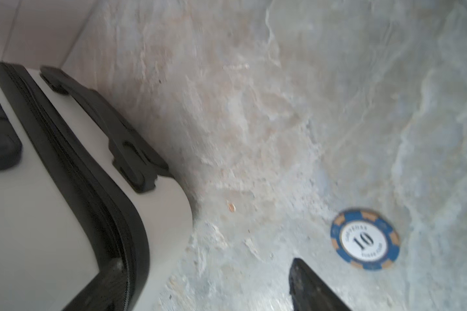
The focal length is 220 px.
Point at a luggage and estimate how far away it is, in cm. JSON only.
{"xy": [46, 210], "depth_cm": 14.7}
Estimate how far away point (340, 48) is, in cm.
15.7
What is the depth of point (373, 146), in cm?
15.2
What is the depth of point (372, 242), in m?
0.156
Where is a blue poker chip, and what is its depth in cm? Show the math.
Location: (366, 240)
Edges: (346, 261), (383, 219)
Span in the image = sqrt((383 - 346)^2 + (261 - 219)^2) = 56 px
Actual span ≈ 4.0 cm
Distance = focal length * actual span / span in the image = 220 * 4.0 / 56 = 15.7 cm
